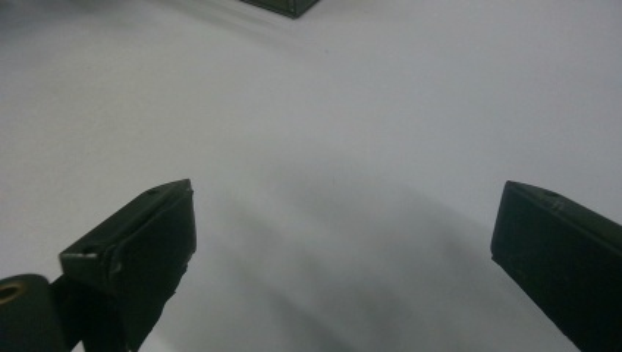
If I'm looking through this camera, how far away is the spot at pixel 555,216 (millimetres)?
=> 69 mm
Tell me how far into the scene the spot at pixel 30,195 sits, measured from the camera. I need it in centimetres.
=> 16.1 cm
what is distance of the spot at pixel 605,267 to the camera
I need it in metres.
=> 0.061 m
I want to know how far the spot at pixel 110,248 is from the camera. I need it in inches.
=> 2.2 in
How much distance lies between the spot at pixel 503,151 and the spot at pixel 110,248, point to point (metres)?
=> 0.177 m
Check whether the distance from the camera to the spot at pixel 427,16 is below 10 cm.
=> No
